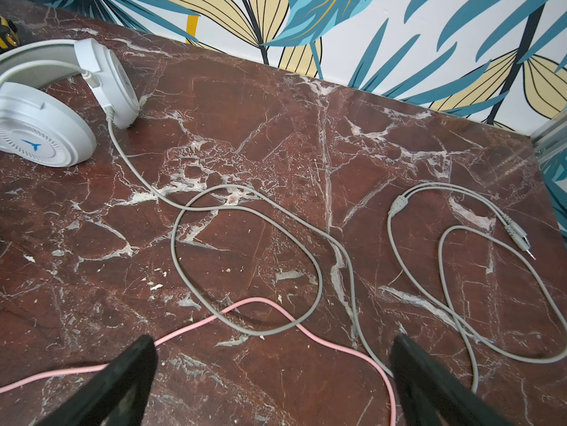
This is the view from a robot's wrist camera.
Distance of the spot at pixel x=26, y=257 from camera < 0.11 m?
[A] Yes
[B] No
B

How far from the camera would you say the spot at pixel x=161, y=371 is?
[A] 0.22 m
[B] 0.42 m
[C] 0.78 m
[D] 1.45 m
A

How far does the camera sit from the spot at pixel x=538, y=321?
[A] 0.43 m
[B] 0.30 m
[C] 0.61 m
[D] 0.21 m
B

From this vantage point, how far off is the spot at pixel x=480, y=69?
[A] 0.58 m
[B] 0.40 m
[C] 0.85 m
B

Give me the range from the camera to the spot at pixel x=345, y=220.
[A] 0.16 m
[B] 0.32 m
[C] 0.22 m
B

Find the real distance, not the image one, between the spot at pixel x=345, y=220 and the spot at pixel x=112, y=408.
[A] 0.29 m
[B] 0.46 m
A

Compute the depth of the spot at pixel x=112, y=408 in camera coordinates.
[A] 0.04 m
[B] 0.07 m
B

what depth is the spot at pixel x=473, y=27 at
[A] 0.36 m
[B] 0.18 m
A

